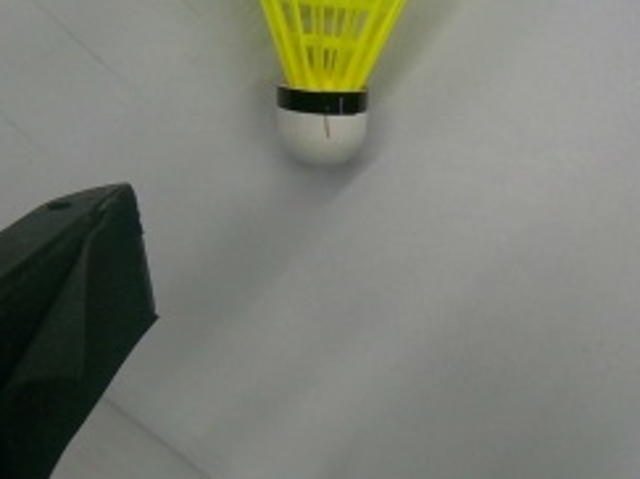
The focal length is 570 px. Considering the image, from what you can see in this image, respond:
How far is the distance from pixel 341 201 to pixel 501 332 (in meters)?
0.074

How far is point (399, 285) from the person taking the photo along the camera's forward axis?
192mm

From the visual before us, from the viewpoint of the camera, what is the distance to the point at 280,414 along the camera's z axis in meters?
0.193

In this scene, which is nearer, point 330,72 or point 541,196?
point 330,72

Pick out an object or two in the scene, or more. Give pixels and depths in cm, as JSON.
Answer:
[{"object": "shuttlecock", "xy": [333, 25], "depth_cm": 15.1}]

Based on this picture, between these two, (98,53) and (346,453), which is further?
(346,453)

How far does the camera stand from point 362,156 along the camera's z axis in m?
0.186

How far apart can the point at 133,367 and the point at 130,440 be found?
0.024m

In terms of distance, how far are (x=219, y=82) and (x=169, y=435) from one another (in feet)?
0.368

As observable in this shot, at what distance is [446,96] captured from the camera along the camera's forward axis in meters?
0.186

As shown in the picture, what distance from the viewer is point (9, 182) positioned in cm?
17.7

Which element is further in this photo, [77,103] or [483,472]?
[483,472]

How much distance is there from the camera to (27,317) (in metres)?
0.068

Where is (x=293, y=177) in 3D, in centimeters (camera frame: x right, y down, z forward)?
(-0.8, -2.0, 18.5)

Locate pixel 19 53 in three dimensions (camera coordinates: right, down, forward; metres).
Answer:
(-0.084, -0.053, 0.174)

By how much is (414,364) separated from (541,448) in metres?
0.061

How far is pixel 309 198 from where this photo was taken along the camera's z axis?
18.6 centimetres

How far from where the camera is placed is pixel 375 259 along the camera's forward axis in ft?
0.623
